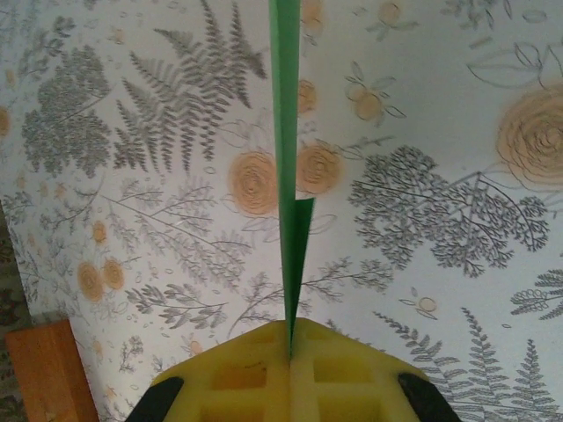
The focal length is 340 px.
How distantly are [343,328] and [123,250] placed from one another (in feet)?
0.642

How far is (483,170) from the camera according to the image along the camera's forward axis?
0.488 ft

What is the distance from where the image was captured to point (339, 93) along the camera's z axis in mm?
175

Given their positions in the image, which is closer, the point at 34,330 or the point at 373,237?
the point at 373,237

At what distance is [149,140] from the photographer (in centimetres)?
25.1

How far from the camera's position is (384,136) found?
168 millimetres

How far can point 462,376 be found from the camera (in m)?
0.166

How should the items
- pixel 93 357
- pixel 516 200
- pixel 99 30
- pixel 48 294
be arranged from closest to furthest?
pixel 516 200
pixel 99 30
pixel 93 357
pixel 48 294

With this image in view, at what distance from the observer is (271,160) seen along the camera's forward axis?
20.3cm

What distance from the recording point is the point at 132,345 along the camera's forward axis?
0.302 meters

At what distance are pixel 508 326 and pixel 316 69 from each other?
0.154 metres

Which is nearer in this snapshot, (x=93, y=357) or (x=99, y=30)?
(x=99, y=30)

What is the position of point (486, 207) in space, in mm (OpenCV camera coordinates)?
(89, -2, 150)

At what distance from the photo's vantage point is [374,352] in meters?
0.071

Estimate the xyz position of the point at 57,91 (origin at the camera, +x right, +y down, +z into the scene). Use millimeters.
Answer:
(-202, -107, 302)

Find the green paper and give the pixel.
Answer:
(288, 175)

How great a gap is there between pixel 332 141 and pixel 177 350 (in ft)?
0.674

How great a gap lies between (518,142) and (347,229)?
0.283 ft
